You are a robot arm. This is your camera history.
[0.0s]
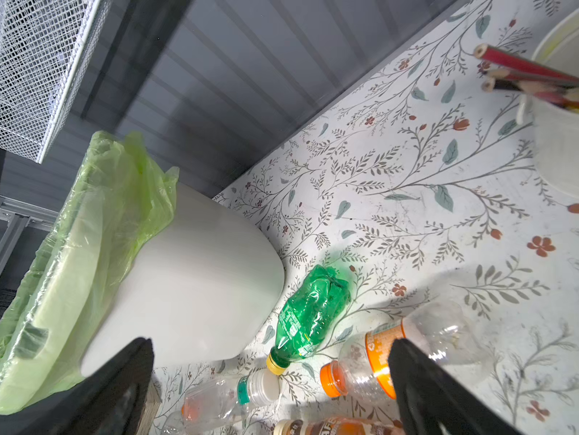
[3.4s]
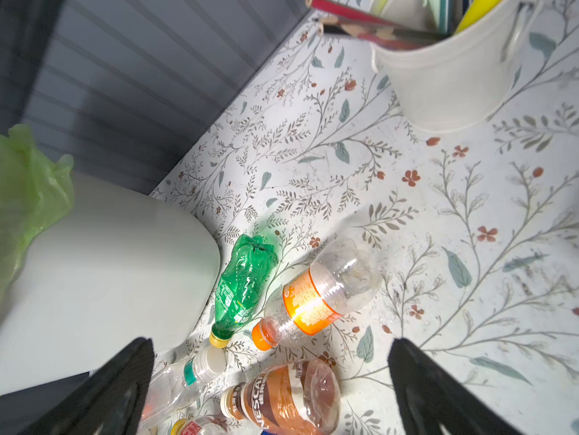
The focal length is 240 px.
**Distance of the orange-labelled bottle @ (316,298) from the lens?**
9.4 inches

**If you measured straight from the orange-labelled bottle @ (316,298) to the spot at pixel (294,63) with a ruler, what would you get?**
14.0 inches

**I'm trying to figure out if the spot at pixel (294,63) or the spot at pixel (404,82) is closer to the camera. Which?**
the spot at pixel (404,82)

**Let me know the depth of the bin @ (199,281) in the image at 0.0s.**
11.1 inches

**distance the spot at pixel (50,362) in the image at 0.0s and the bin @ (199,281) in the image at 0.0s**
5.5 inches

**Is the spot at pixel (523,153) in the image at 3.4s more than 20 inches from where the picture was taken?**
nope

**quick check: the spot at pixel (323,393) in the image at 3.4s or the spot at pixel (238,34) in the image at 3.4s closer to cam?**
the spot at pixel (323,393) in the image at 3.4s

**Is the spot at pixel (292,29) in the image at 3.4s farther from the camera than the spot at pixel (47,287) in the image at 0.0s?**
yep

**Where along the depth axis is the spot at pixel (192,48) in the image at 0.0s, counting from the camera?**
15.2 inches

